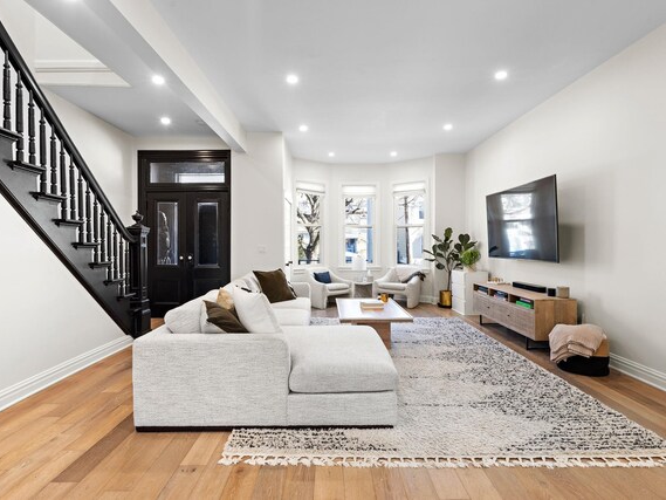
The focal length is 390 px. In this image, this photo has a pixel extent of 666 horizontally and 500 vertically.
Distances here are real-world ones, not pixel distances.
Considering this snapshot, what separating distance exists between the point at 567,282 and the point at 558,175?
1.19 metres

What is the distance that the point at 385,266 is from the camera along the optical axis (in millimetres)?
7969

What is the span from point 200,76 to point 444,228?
4.86 meters

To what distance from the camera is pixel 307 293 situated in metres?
5.59

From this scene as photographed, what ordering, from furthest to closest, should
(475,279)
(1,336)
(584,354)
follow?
(475,279), (584,354), (1,336)

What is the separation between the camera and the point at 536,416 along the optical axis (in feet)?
8.02

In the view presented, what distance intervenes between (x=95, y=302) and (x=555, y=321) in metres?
4.56

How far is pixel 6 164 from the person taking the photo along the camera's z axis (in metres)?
2.52

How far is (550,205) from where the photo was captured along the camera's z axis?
403cm

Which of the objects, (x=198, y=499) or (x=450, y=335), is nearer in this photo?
(x=198, y=499)

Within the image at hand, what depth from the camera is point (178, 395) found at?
225 centimetres

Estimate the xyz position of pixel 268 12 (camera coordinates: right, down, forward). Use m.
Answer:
(-0.47, -1.72, 2.80)

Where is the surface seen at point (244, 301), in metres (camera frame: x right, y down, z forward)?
(-0.57, 0.33, 2.47)

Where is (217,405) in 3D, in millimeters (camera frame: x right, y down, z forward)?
(-680, 913, 2259)

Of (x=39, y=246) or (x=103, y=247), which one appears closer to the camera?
(x=39, y=246)

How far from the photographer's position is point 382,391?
2267 millimetres

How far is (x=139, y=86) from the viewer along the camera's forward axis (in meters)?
4.01

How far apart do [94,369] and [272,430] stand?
7.11 feet

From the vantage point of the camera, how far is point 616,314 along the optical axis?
352 centimetres

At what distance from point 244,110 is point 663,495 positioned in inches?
194

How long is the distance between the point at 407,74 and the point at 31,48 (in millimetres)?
3444

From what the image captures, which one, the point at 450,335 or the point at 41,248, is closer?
the point at 41,248

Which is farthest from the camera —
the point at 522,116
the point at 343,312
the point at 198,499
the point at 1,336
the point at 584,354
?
the point at 522,116
